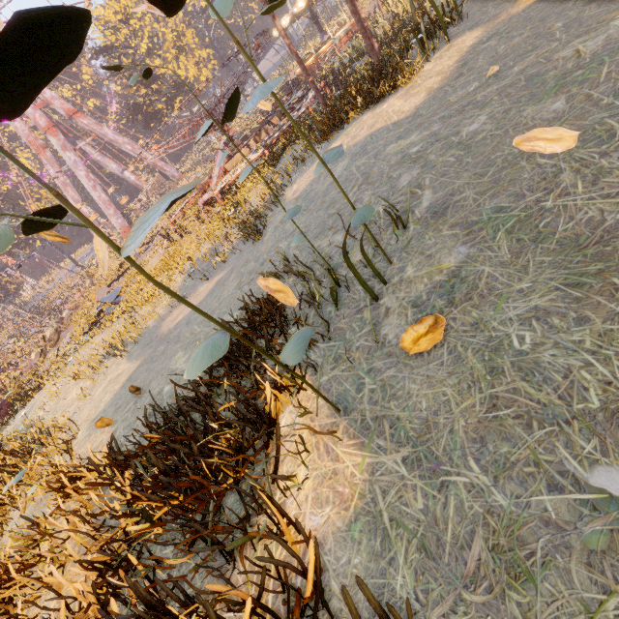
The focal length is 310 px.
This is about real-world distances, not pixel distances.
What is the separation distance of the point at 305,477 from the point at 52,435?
22.8 feet

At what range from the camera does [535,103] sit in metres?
3.26

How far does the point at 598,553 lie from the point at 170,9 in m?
3.25

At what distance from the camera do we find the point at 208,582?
81.1 inches

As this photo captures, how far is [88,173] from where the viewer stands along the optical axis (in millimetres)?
41969

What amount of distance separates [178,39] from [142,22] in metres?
4.28

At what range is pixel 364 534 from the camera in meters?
1.67

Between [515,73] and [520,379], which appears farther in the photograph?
[515,73]

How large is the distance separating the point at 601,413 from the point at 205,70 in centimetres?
5383

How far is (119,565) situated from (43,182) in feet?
9.46

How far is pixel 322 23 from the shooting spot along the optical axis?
7056 centimetres

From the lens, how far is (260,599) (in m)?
1.67

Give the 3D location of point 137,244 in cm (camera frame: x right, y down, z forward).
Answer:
(-67, -26, 121)

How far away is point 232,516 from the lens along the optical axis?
2279 mm

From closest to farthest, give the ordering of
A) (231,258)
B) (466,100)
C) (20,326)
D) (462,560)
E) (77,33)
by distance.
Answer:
(77,33) < (462,560) < (466,100) < (231,258) < (20,326)

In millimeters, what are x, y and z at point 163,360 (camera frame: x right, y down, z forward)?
(-2660, 928, 5656)

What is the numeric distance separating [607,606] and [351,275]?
8.95ft

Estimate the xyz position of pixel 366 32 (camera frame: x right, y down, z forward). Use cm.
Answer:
(145, -710, 793)

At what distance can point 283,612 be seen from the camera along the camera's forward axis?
5.47 feet

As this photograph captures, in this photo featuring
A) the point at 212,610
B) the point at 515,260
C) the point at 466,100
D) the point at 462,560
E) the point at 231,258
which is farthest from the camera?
the point at 231,258

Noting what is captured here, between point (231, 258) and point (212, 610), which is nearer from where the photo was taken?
point (212, 610)

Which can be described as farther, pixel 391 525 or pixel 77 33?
pixel 391 525

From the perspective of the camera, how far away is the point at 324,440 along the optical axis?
2199 mm
